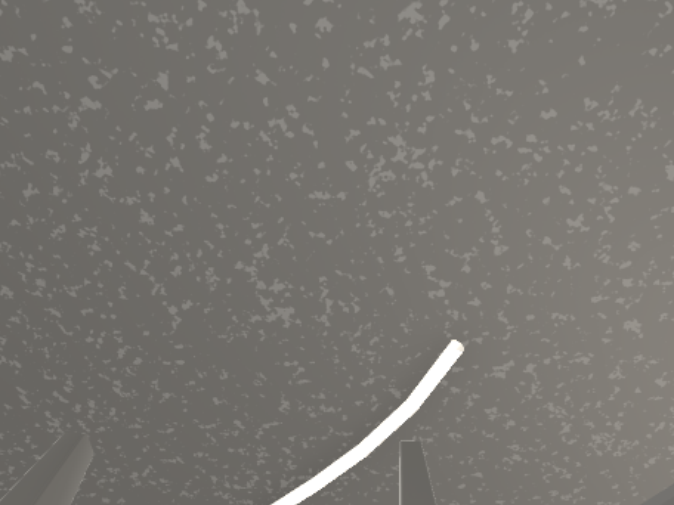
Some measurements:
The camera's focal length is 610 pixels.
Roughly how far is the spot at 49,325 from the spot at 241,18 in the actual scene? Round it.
14 centimetres
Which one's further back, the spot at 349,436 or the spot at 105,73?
The spot at 349,436
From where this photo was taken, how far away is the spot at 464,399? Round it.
23 centimetres
